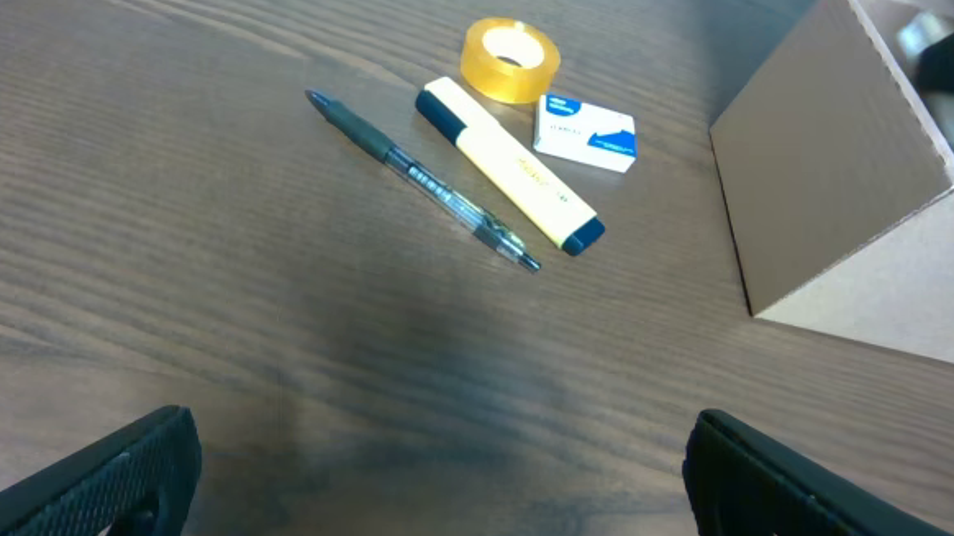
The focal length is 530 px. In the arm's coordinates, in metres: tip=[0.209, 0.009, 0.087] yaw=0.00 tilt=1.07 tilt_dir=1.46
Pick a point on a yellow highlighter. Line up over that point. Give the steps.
Yellow highlighter: at (523, 177)
Where the gripper would land: (372, 518)
Error right in the picture ≈ 0.058 m
Error up in the picture ≈ 0.147 m
Picture right, in the arm's axes = (cos(yaw), sin(yaw)) = (cos(0.00), sin(0.00)) = (1.000, 0.000)
Picture up, in the arm's axes = (-sin(yaw), cos(yaw)) = (0.000, 1.000)
Move = error right × picture right + error up × picture up = 0.058 × (1.000, 0.000) + 0.147 × (0.000, 1.000) = (0.058, 0.147) m
Target = tip + move = (0.209, 0.009) + (0.058, 0.147) = (0.267, 0.156) m
Distance to move = √(0.058² + 0.147²) = 0.158 m
Lined up before moving (within 0.02 m)? 0.158 ≥ 0.02, so no
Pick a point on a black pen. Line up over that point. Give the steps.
Black pen: at (371, 140)
Where the gripper would land: (372, 518)
Error right in the picture ≈ -0.015 m
Error up in the picture ≈ 0.161 m
Picture right, in the arm's axes = (cos(yaw), sin(yaw)) = (cos(0.00), sin(0.00)) = (1.000, 0.000)
Picture up, in the arm's axes = (-sin(yaw), cos(yaw)) = (0.000, 1.000)
Move = error right × picture right + error up × picture up = -0.015 × (1.000, 0.000) + 0.161 × (0.000, 1.000) = (-0.015, 0.161) m
Target = tip + move = (0.209, 0.009) + (-0.015, 0.161) = (0.194, 0.170) m
Distance to move = √((-0.015)² + 0.161²) = 0.162 m
Lined up before moving (within 0.02 m)? 0.162 ≥ 0.02, so no
